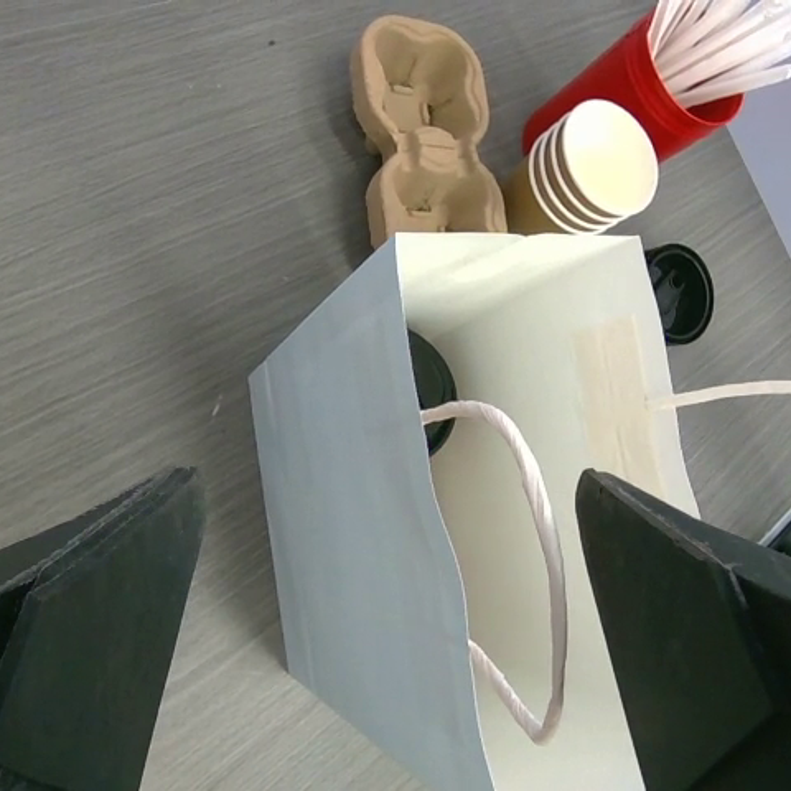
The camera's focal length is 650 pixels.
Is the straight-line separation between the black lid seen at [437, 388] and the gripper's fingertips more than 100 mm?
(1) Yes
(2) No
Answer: 1
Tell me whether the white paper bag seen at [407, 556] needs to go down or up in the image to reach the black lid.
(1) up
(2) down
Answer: 1
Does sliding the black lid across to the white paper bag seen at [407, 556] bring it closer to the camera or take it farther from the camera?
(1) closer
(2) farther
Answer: 1
